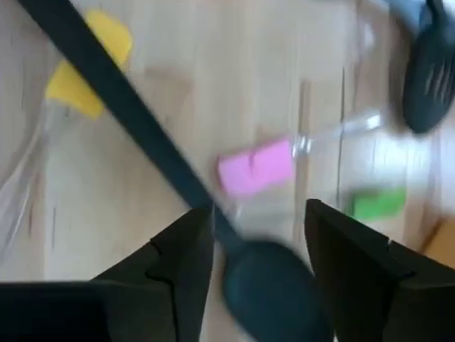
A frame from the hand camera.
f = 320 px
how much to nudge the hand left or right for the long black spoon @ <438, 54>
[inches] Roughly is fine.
7 right
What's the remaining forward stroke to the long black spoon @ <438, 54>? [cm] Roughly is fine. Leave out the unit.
21
